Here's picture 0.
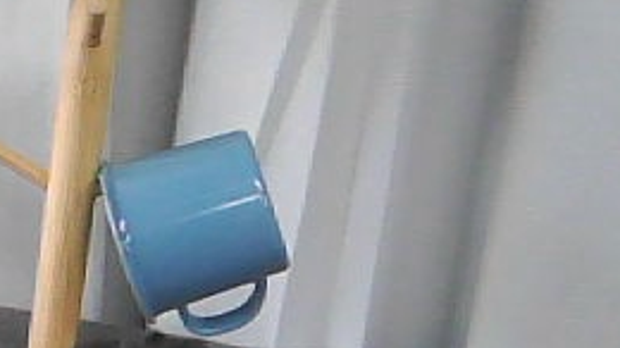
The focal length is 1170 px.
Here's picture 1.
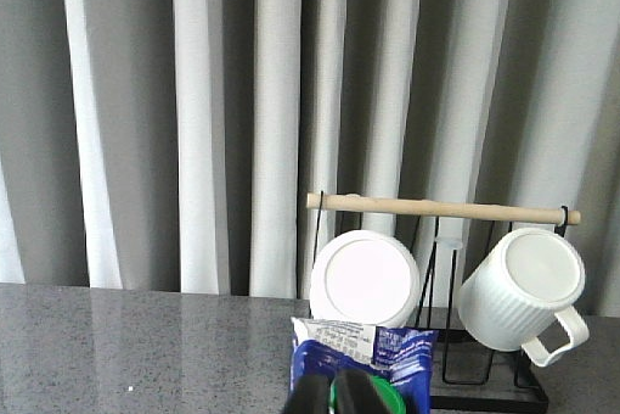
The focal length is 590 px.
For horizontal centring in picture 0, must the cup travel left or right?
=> right
